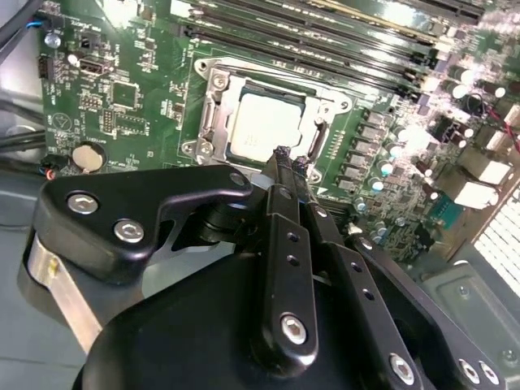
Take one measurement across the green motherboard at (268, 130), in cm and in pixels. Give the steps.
Actual size ~ 30.2 cm
Edge pixels: (46, 130), (501, 130)
Size in pixels = 501 - 46 = 455 px
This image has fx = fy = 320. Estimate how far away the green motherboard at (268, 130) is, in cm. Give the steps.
Distance from the camera = focal length * actual size / size in pixels = 320 * 30.2 / 455 = 21.2 cm
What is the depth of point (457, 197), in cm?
21.7
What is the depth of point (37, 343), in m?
0.160
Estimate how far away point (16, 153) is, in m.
0.241
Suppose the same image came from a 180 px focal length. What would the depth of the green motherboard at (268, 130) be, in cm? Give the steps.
Distance from the camera = focal length * actual size / size in pixels = 180 * 30.2 / 455 = 11.9 cm
